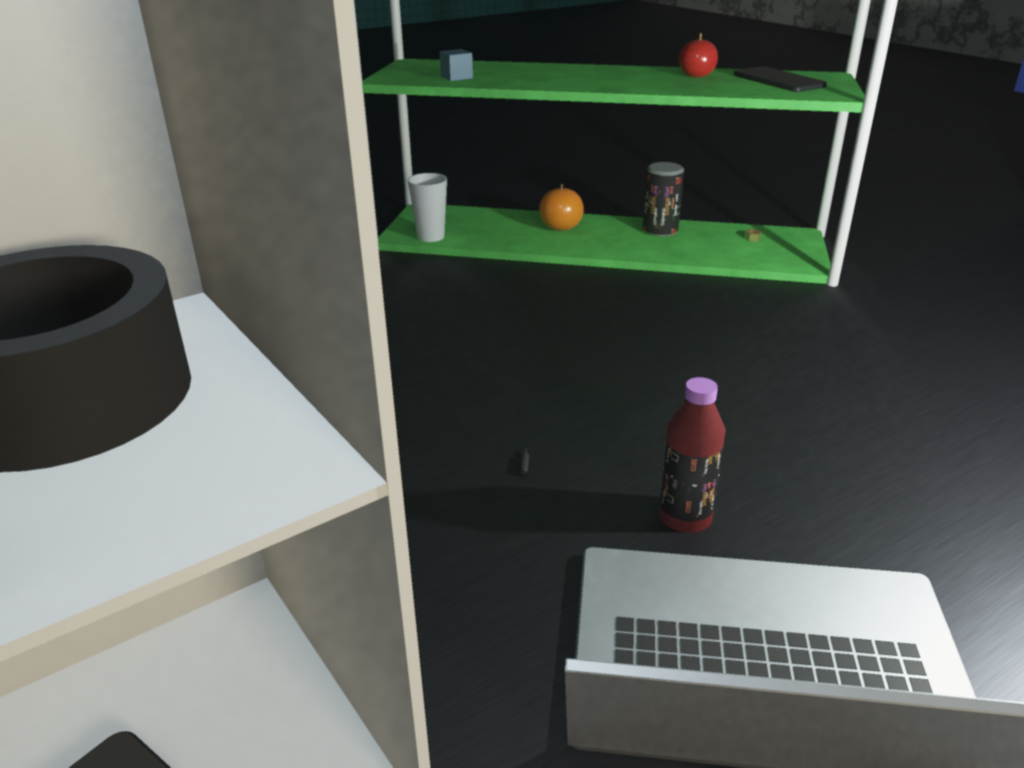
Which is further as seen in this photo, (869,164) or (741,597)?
(869,164)

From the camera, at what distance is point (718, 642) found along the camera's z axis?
0.747m

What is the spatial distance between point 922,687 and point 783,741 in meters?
0.201

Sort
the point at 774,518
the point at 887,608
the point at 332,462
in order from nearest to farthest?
the point at 332,462 < the point at 887,608 < the point at 774,518

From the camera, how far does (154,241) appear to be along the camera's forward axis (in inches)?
16.35

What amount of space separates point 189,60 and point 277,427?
15.0 cm

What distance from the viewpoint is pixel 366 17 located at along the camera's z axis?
3646mm

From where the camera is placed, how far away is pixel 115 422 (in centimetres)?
32.0

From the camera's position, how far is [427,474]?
98.0 cm

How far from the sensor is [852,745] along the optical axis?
1.860ft

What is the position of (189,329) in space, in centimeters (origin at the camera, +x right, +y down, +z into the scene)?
(-15.5, -2.6, 40.6)

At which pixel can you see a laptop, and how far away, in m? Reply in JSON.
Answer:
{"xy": [774, 642], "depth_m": 0.748}

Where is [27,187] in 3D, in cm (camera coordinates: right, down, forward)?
(-21.4, -8.7, 37.3)

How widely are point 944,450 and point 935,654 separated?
34.7 centimetres

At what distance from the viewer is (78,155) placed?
0.379 metres

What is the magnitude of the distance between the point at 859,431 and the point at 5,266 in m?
0.949

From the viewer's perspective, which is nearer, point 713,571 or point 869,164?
point 713,571

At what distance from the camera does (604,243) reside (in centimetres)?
153.2
